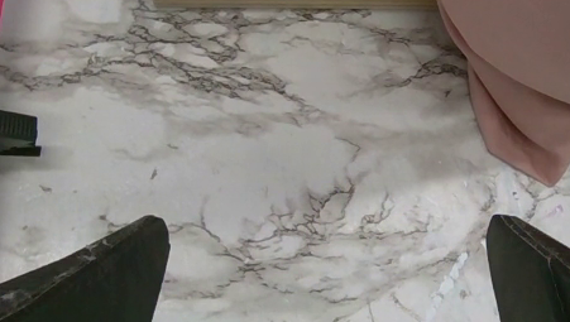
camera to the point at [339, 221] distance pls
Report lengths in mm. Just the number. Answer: 341
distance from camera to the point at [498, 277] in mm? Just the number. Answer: 135
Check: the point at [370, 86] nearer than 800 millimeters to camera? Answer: yes
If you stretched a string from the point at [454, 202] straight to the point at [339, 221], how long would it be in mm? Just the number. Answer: 84
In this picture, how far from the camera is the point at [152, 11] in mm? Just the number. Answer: 355
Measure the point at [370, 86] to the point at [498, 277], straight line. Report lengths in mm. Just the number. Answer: 251
